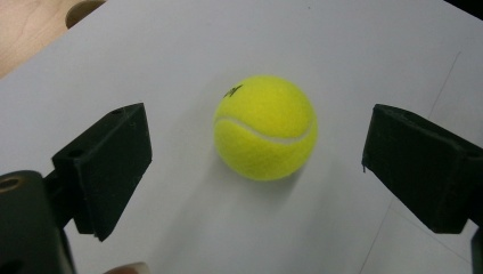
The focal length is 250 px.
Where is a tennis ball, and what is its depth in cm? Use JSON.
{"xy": [265, 119], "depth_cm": 13.3}
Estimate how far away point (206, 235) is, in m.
0.168
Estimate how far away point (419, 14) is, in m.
0.265
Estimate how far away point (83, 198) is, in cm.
6.4
